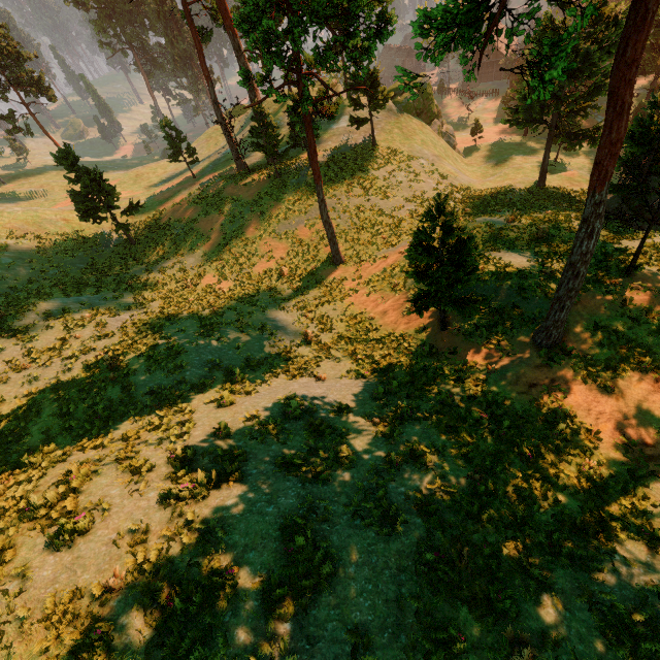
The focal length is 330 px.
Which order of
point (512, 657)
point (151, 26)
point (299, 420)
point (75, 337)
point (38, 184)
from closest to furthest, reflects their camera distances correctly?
point (512, 657) → point (299, 420) → point (75, 337) → point (38, 184) → point (151, 26)

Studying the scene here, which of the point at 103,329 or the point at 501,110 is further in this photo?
the point at 501,110

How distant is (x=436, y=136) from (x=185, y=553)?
47449 mm

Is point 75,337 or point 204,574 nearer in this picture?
point 204,574

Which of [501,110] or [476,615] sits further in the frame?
[501,110]

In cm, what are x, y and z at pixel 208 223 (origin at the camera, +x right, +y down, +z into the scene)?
(-1110, -977, 3022)

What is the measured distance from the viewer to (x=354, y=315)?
1950cm

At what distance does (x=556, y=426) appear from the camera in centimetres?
988

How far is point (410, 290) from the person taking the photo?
1805 cm

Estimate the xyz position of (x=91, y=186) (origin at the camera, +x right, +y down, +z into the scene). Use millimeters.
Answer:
(-19137, -11532, 26453)

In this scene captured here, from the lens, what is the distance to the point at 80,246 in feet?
97.1

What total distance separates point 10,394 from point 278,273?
16.2 meters

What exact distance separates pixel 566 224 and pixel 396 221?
449 inches

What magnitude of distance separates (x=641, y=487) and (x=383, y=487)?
6781mm

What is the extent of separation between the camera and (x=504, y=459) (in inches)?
364

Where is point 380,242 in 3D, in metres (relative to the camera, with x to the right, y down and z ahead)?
(3.77, -6.57, 24.88)

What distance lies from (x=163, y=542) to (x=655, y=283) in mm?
18463

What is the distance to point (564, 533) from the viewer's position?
7727mm

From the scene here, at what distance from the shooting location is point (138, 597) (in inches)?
222

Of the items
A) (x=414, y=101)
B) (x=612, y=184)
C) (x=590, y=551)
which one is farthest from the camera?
(x=414, y=101)

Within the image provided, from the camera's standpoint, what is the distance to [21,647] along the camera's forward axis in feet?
16.7

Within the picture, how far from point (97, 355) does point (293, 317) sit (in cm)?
994

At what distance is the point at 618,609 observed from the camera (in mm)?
6379
